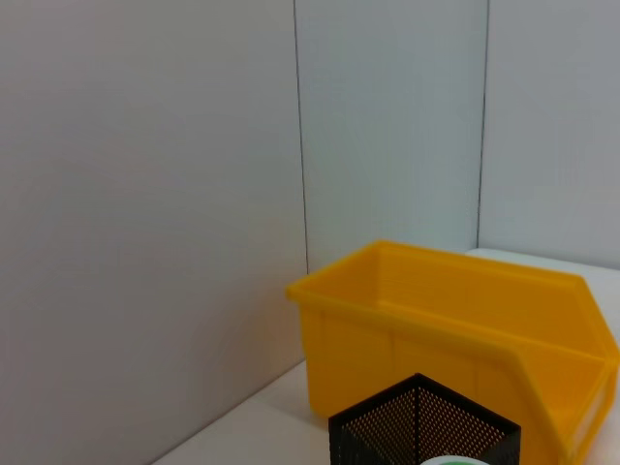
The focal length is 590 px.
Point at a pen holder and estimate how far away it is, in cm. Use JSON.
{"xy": [421, 426], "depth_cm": 36.1}
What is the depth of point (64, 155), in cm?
36.5
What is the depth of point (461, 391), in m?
0.396
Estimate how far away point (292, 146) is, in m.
0.531
